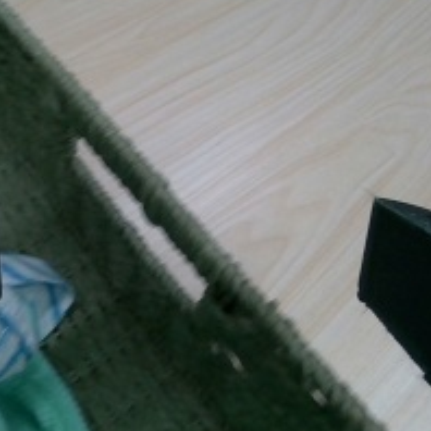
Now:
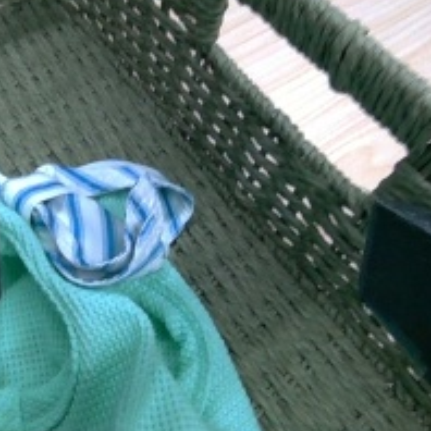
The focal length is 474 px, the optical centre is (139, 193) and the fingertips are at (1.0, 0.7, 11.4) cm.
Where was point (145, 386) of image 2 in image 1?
out of view
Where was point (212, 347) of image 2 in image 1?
out of view
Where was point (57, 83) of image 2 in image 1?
out of view
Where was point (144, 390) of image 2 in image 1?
out of view
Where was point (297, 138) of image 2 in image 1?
[141, 249]
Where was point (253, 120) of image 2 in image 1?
[110, 227]
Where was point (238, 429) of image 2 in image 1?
out of view
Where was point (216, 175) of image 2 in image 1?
[98, 260]
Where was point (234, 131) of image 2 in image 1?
[101, 230]
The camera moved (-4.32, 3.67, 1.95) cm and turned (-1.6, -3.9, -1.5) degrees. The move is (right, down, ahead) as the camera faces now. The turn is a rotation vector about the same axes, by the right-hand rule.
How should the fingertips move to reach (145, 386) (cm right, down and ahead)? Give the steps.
In image 1: out of view, so can't triangulate
Depth: about 14.8 cm
Right of the camera = (x - centre x) * depth / focal length = (145 - 139) * 14.8 / 474 = 0.2 cm
Down from the camera = (y - centre y) * depth / focal length = (386 - 193) * 14.8 / 474 = 6.0 cm
From the fingertips = (right, down, depth) - fingertips = (0.2, 6.0, 14.8) - (1.0, 0.7, 11.4) = (-0.8, 5.3, 3.4) cm
Between the fingers? no
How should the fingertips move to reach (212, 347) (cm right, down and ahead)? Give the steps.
In image 1: out of view, so can't triangulate
Depth: about 18.0 cm
Right of the camera = (x - centre x) * depth / focal length = (212 - 139) * 18.0 / 474 = 2.8 cm
Down from the camera = (y - centre y) * depth / focal length = (347 - 193) * 18.0 / 474 = 5.8 cm
From the fingertips = (right, down, depth) - fingertips = (2.8, 5.8, 18.0) - (1.0, 0.7, 11.4) = (1.8, 5.1, 6.6) cm
Between the fingers? no
